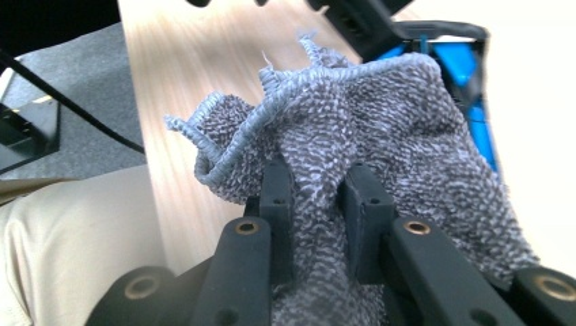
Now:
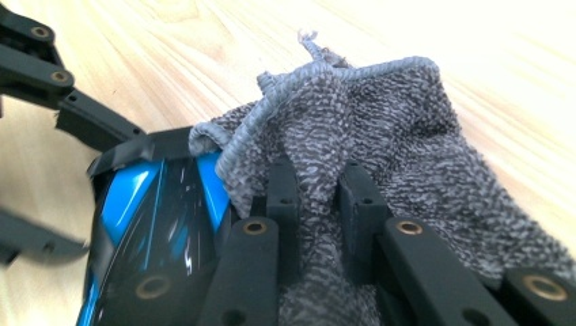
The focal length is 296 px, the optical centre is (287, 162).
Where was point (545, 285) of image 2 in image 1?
on the gripper
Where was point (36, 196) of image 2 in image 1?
[275, 63]
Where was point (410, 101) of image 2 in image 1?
moved
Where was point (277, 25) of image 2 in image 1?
out of view
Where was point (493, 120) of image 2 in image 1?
out of view
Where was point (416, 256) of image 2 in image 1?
on the gripper
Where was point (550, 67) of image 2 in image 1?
out of view
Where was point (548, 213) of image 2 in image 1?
out of view
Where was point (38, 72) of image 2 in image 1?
out of view
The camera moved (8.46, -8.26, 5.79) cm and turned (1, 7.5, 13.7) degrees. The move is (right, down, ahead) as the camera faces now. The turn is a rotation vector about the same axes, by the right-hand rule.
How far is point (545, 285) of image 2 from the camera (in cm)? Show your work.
Match in image 1: it moves with the camera, so can't triangulate
Depth ~ 5.2 cm
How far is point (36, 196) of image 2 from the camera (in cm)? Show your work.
Match in image 1: (275, 63)
Lens distortion: small
Corrected for the turn = (275, 63) rotated by (-1, -7.5, -13.7) degrees = (213, 77)
Shift in x = 213 - 36 = 177 px
Pixels from centre = 213 - 287 = -74 px
Depth = (focal length * move right - pixels from centre * move ahead) / shift = (296 * 8.46 - (-74) * 5.79) / 177 = (2504.16 - (-428.46)) / 177 = 2932.62 / 177 = 16.6 cm
